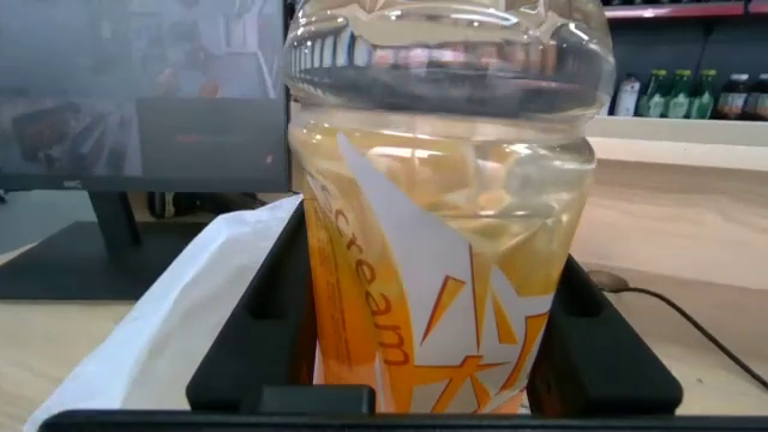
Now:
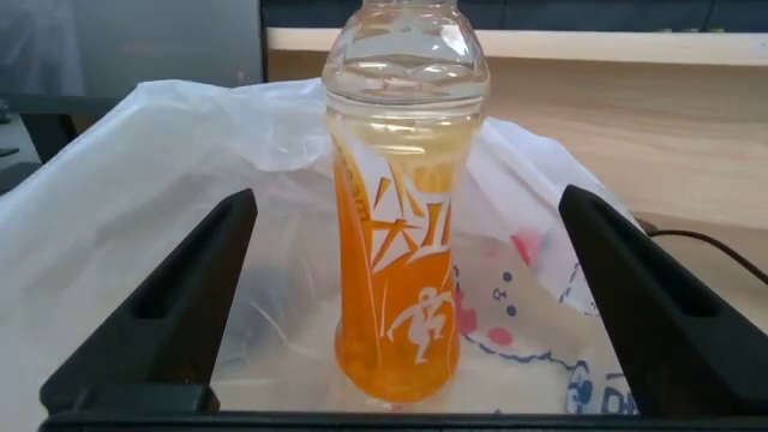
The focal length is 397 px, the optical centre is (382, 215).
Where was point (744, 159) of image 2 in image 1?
[702, 224]
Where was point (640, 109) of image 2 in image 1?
[610, 182]
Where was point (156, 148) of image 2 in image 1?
[227, 259]
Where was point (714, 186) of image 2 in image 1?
[679, 247]
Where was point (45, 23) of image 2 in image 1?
[115, 120]
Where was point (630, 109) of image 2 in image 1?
[602, 182]
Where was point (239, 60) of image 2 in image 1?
[267, 147]
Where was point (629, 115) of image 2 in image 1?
[601, 186]
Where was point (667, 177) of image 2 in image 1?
[639, 238]
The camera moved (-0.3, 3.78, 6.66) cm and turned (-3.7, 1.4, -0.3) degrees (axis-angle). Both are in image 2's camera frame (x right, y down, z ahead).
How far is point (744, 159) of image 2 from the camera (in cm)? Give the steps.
In image 1: (702, 224)
Lens distortion: small
Without the rotation = (702, 224) rotated by (3.7, -1.4, 0.3) degrees = (686, 200)
Disparity in x = 686 - 744 = -58 px
Pixels from centre = 686 - 382 = 304 px
Depth = (focal length * move right - pixels from centre * move ahead) / disparity = (397 * (-0.3) - 304 * 6.66) / (-58) = (-119.1 - 2024.64) / (-58) = -2143.74 / (-58) = 37.0 cm
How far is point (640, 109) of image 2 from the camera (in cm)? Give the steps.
In image 1: (610, 182)
Lens distortion: small
Without the rotation = (610, 182) rotated by (3.7, -1.4, 0.3) degrees = (599, 158)
Disparity in y = 158 - 109 = 49 px
Pixels from centre = 158 - 215 = -57 px
Depth = (focal length * move down - pixels from centre * move ahead) / disparity = (397 * 3.78 - (-57) * 6.66) / 49 = (1500.66 - (-379.62)) / 49 = 1880.28 / 49 = 38.4 cm
